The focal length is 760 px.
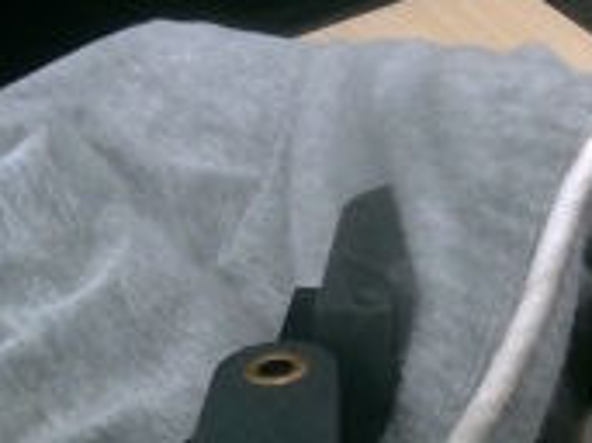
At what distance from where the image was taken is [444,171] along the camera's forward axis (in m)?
0.09

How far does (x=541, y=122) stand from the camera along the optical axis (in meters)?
0.09

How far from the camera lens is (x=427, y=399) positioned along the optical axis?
0.260 ft

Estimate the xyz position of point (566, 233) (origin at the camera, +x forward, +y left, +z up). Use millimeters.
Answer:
(81, -30, -1)

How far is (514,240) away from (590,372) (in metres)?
0.02

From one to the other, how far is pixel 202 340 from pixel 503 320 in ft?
0.17

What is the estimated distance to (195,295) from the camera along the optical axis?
12.4cm

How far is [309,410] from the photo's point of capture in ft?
0.21

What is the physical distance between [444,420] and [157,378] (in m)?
0.05

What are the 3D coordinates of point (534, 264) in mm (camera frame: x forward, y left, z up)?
(81, -27, -5)

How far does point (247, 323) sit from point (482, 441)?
0.157ft

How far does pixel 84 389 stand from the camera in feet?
0.37

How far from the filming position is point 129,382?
11.2cm

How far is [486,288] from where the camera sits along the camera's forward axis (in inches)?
3.25

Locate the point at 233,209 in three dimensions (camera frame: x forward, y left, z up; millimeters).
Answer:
(137, 10, 2)

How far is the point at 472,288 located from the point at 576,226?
0.01 metres

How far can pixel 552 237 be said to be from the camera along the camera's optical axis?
0.08 metres
